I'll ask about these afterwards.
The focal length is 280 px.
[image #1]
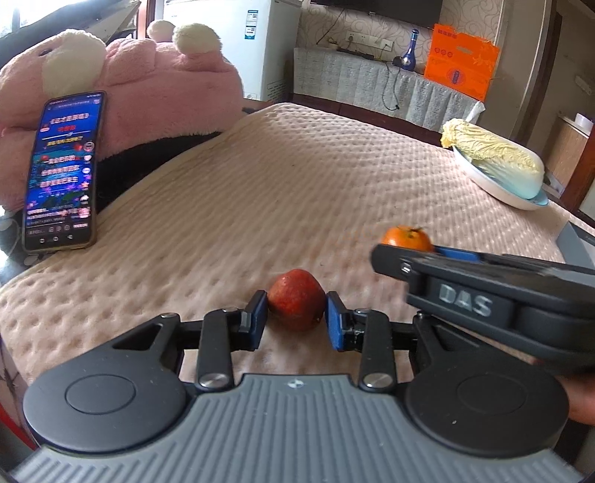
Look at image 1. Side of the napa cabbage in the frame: right.
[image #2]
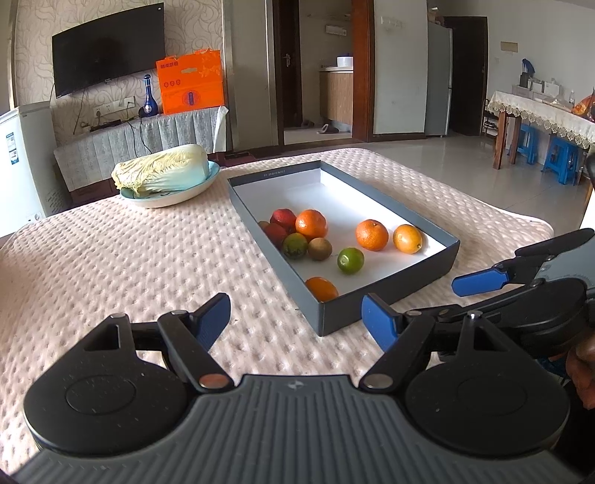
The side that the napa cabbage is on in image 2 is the left.
